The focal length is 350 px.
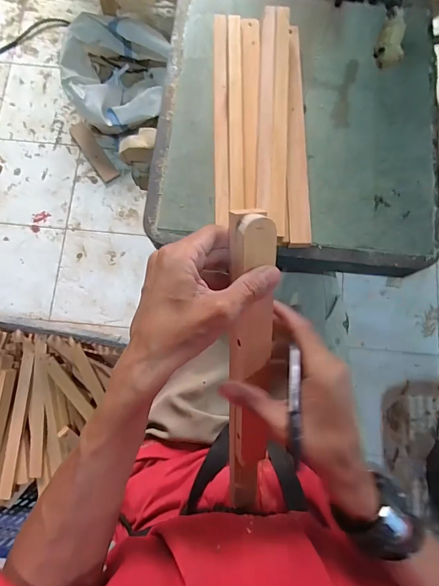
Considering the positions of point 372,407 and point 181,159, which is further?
point 372,407

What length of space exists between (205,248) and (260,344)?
87 millimetres

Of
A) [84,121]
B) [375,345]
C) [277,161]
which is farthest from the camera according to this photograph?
[84,121]

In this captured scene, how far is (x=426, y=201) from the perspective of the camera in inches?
17.31

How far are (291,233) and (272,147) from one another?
0.101 meters

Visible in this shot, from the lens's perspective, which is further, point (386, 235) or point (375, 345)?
point (375, 345)

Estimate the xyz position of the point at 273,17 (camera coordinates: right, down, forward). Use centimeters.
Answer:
(6.9, -35.2, 45.3)

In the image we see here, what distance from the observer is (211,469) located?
395mm

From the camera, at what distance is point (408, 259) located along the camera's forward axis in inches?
16.84

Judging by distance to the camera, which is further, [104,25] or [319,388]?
[104,25]

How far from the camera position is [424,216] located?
0.437 metres

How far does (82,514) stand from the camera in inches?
9.80

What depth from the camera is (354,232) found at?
1.416 ft

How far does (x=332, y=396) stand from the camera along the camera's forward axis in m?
0.272

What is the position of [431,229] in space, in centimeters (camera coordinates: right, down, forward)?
(26.0, -7.8, 43.3)

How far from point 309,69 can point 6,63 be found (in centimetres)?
130.7

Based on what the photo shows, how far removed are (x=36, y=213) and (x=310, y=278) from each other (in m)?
1.012

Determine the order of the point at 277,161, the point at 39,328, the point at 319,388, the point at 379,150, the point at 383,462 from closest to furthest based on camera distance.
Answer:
the point at 319,388
the point at 277,161
the point at 379,150
the point at 39,328
the point at 383,462

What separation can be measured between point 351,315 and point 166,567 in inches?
38.85

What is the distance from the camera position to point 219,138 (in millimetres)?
433

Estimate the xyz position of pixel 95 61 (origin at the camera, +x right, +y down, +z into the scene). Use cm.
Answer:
(-42.4, -79.2, 121.4)

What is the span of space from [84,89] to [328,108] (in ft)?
2.987

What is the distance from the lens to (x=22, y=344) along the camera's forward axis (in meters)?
0.880
